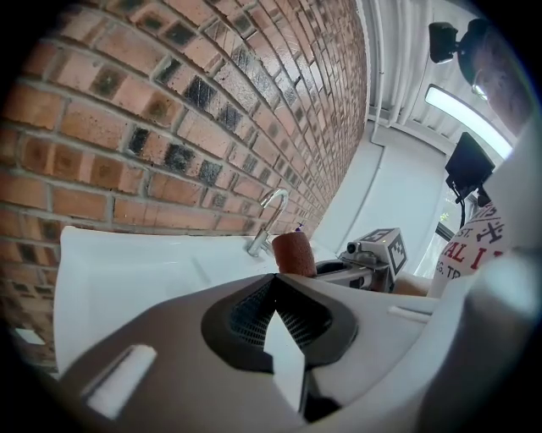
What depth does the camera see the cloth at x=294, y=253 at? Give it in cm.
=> I'd estimate 16.3 centimetres.
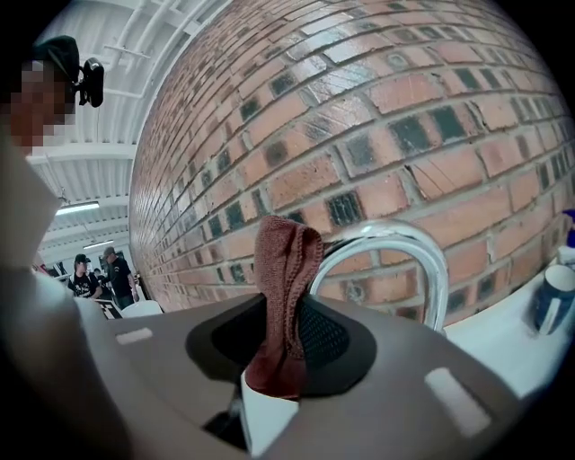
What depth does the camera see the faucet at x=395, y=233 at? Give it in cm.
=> I'd estimate 8.0 centimetres.
